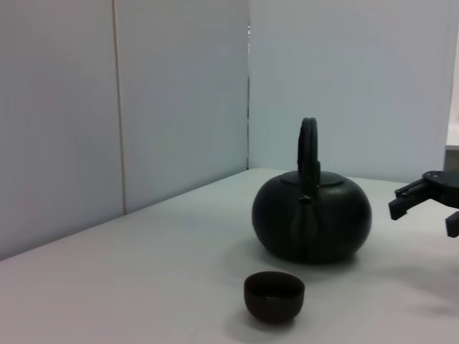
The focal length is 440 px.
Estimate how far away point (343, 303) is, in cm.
39.5
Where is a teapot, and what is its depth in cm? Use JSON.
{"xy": [311, 213], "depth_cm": 40.6}
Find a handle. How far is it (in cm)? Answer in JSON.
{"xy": [308, 163], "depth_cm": 44.8}
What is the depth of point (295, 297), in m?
0.349
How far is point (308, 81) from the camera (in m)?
0.912
